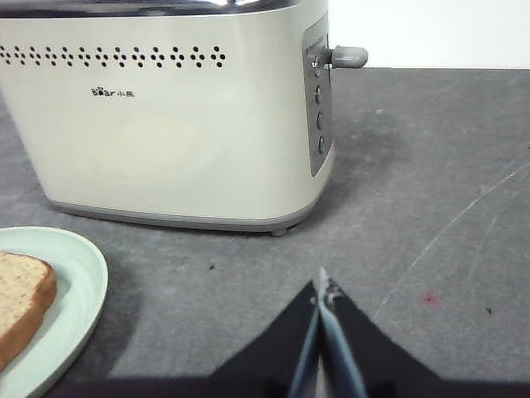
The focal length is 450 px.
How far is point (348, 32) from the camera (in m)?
0.737
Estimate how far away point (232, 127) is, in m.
0.307
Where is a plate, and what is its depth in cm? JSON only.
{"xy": [77, 261], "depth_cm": 33.0}
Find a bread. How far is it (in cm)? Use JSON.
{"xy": [26, 280], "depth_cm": 30.4}
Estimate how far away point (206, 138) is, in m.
0.315
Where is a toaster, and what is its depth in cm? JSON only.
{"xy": [168, 101], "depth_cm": 30.3}
